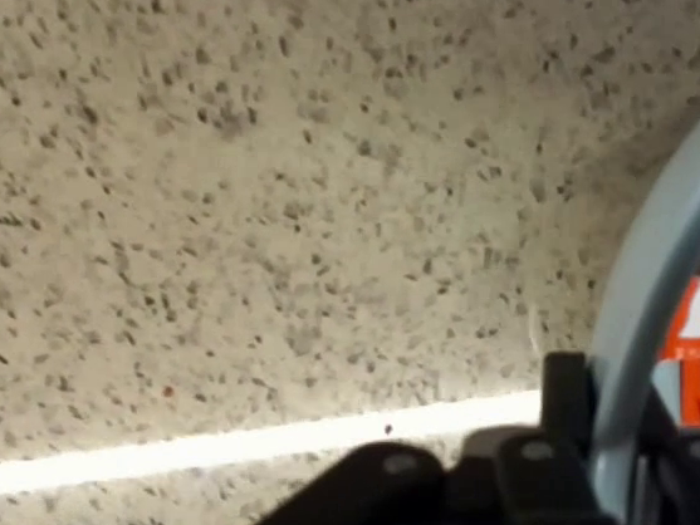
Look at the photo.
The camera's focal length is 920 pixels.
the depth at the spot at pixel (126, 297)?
9.7 in
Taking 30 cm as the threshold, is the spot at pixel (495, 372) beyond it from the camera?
no
